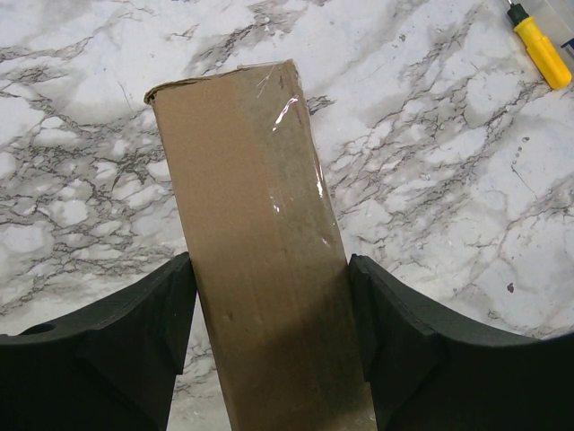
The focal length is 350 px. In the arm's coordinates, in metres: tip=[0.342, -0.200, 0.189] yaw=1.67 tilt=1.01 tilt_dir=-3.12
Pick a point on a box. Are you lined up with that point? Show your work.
Box: at (256, 233)
Where the gripper would land if it went straight down: (274, 264)
Error right in the picture ~ -0.009 m
Error up in the picture ~ 0.011 m
Picture right, in the arm's axes = (cos(yaw), sin(yaw)) = (cos(1.67), sin(1.67)) = (-0.099, 0.995)
Picture up, in the arm's axes = (-sin(yaw), cos(yaw)) = (-0.995, -0.099)
Move = error right * picture right + error up * picture up = -0.009 * (-0.099, 0.995) + 0.011 * (-0.995, -0.099) = (-0.010, -0.010) m
Goal = tip + move = (0.342, -0.200) + (-0.010, -0.010) = (0.332, -0.210) m
Length of the move = sqrt((-0.010)**2 + (-0.010)**2) = 0.014 m
Lined up (within 0.02 m)? 0.014 < 0.02, so yes
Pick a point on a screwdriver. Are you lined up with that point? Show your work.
Screwdriver: at (540, 49)
Where the gripper would land if it went straight down: (274, 264)
Error right in the picture ~ 0.289 m
Error up in the picture ~ 0.222 m
Picture right, in the arm's axes = (cos(yaw), sin(yaw)) = (cos(1.67), sin(1.67)) = (-0.099, 0.995)
Picture up, in the arm's axes = (-sin(yaw), cos(yaw)) = (-0.995, -0.099)
Move = error right * picture right + error up * picture up = 0.289 * (-0.099, 0.995) + 0.222 * (-0.995, -0.099) = (-0.250, 0.266) m
Goal = tip + move = (0.342, -0.200) + (-0.250, 0.266) = (0.092, 0.066) m
Length of the move = sqrt((-0.250)**2 + 0.266**2) = 0.365 m
Lined up (within 0.02 m)? 0.365 >= 0.02, so no
